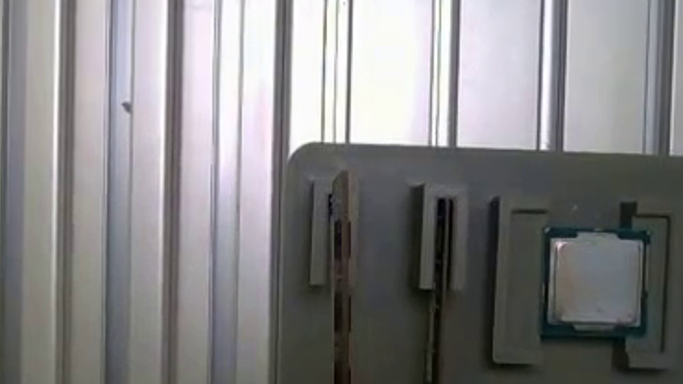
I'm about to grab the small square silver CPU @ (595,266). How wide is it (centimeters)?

3.3

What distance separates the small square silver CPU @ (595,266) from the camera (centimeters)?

24.8

